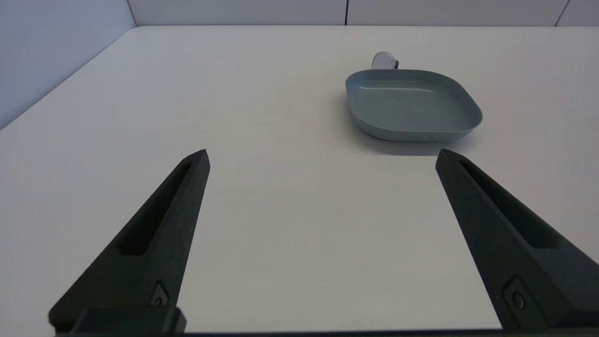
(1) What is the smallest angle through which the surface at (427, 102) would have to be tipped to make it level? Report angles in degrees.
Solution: 3°
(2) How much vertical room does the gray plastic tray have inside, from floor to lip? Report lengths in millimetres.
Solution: 19 mm
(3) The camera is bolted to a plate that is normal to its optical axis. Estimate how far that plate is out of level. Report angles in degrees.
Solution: 49°
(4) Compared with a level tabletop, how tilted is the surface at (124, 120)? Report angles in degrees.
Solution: 0°
